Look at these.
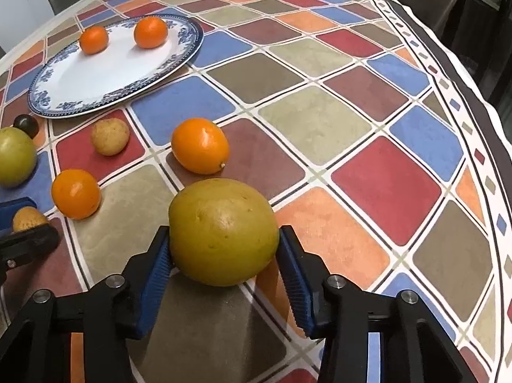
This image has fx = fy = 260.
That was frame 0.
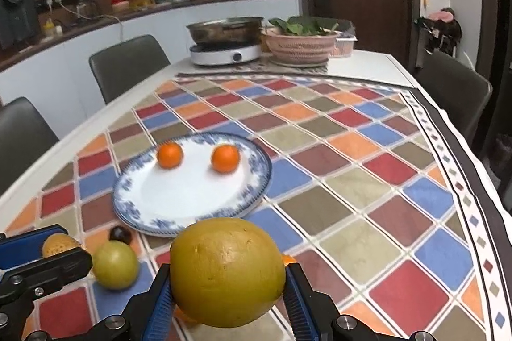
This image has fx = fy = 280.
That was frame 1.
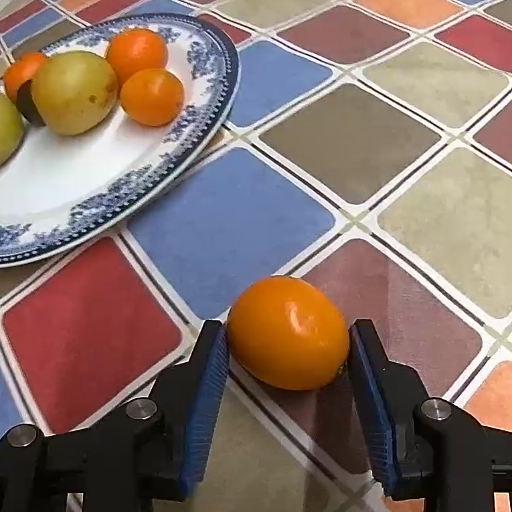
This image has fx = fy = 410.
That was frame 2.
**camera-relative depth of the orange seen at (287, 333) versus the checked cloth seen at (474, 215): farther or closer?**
closer

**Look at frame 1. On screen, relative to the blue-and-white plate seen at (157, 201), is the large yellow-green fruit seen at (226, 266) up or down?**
down

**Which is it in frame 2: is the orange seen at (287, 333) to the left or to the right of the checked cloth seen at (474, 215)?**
left

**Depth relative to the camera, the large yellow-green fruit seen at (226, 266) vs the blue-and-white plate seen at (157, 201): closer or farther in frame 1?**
closer

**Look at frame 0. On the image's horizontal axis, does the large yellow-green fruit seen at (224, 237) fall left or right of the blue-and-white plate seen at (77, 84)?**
right

